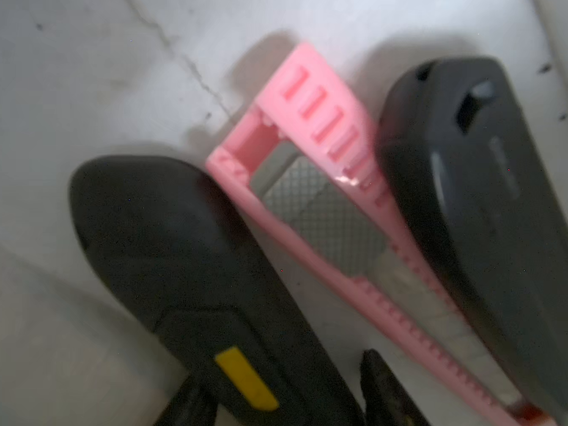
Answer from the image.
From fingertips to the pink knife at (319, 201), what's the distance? Looks like 5.8 centimeters.
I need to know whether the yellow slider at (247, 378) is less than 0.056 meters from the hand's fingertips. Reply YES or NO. YES
